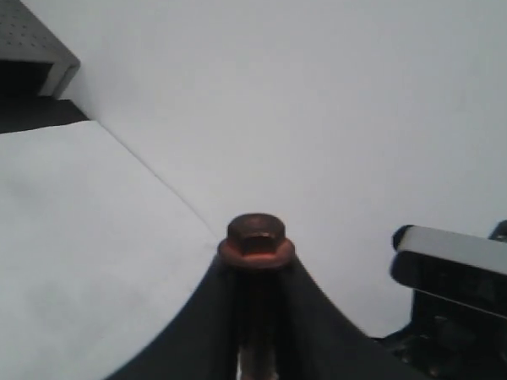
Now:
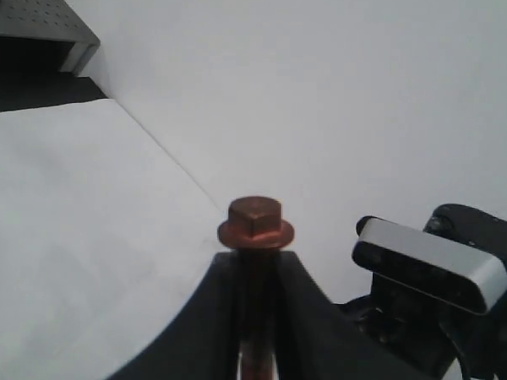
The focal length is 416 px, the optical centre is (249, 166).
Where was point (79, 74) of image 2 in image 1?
[58, 97]
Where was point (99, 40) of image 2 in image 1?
[79, 61]
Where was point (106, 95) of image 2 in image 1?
[87, 117]
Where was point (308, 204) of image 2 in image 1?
[306, 220]
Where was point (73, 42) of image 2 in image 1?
[51, 64]
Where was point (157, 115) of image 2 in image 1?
[142, 135]
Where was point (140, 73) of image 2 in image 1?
[123, 92]
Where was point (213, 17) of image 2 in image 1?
[196, 30]
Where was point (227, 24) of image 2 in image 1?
[211, 37]
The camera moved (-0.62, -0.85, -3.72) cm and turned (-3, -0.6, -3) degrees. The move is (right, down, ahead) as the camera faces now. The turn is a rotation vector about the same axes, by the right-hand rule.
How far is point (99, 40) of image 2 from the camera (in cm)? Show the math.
In image 1: (79, 61)
Lens distortion: small
With the camera's turn undone = (79, 61) rotated by (3, 0.6, 3) degrees = (88, 29)
Parallax in x = 88 - 99 = -11 px
Pixels from centre = 88 - 249 = -161 px
Depth = (focal length * move right - pixels from centre * move ahead) / parallax = (416 * (-0.62) - (-161) * (-3.72)) / (-11) = (-257.92 - 598.92) / (-11) = -856.84 / (-11) = 77.9 cm
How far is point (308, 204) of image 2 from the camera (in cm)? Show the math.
In image 1: (306, 220)
Lens distortion: small
With the camera's turn undone = (306, 220) rotated by (3, 0.6, 3) degrees = (308, 201)
Parallax in y = 201 - 204 = -3 px, too small to triangulate
Estimated depth: about 71.2 cm
